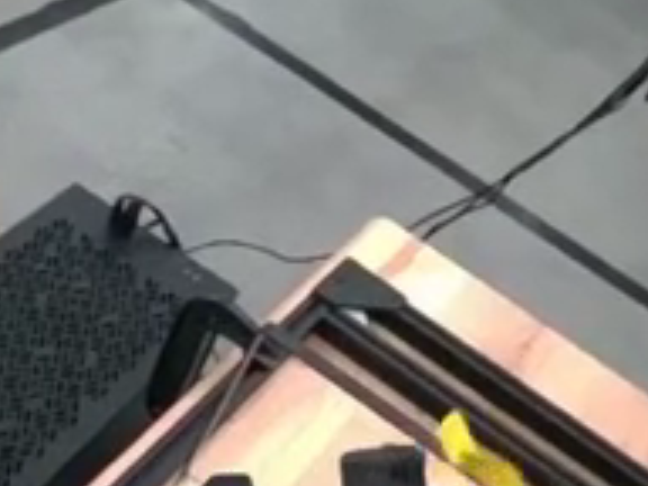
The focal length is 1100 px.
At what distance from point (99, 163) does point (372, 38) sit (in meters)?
1.069

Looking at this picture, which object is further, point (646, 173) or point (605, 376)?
point (646, 173)

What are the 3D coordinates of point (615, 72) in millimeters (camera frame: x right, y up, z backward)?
(874, 511, -3480)

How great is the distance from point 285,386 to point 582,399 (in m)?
0.263

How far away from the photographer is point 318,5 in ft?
10.312

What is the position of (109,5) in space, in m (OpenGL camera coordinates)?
(-0.552, 0.603, -2.794)

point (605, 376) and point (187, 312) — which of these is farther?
point (605, 376)

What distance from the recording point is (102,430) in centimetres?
104.8

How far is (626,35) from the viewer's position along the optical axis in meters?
3.708

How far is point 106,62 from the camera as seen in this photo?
2612mm

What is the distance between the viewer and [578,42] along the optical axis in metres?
3.546

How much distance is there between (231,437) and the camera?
2.408 ft

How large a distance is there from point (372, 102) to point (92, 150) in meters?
0.822

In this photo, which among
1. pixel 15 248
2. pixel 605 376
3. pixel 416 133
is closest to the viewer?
pixel 605 376

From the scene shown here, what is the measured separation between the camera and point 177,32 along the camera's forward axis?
9.223 feet

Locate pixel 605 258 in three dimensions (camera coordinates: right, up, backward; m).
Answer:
(0.664, -0.042, -2.699)

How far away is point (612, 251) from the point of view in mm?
2736

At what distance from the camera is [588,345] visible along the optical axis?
95.42 inches

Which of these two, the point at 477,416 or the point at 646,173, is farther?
the point at 646,173

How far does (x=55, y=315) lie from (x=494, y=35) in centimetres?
249.2

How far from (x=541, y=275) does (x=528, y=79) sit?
880 millimetres

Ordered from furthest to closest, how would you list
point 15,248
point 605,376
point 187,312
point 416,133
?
point 416,133
point 15,248
point 605,376
point 187,312
